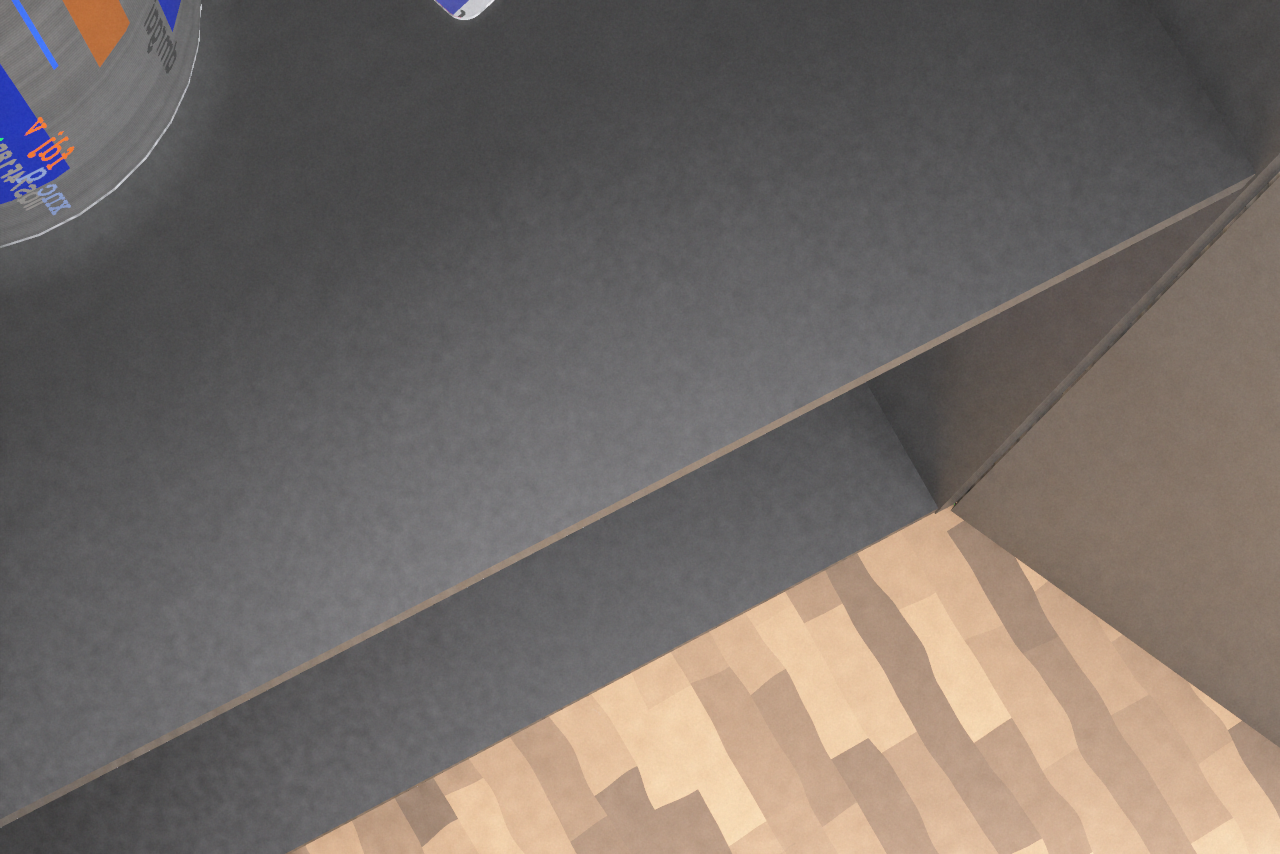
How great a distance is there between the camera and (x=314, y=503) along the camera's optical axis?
0.920 ft

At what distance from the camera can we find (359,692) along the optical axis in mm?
532

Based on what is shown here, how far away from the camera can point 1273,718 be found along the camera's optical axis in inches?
20.61

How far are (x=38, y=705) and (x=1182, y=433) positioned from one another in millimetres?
239

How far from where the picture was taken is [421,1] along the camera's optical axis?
300 millimetres

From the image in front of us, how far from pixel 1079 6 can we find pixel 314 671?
1.009ft

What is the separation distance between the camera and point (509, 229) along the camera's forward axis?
0.956ft

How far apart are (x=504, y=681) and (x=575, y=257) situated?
0.862 feet

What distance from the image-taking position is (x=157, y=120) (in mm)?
284

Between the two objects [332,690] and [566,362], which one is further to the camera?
[332,690]

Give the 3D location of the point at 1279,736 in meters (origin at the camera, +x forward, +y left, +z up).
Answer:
(0.533, -0.174, -0.084)

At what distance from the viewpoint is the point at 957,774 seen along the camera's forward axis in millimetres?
540

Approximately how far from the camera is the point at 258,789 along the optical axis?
1.723 feet

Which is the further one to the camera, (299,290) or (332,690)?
(332,690)

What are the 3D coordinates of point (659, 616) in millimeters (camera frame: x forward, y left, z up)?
(540, -5, -52)

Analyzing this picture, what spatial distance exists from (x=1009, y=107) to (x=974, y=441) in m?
0.201

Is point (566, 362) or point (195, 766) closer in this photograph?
point (566, 362)

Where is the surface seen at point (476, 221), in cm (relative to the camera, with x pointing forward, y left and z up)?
(29.2, 2.4, 3.1)

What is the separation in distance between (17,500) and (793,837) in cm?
30.4

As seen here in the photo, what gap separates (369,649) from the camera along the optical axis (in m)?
0.535

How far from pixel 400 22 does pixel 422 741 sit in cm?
27.5
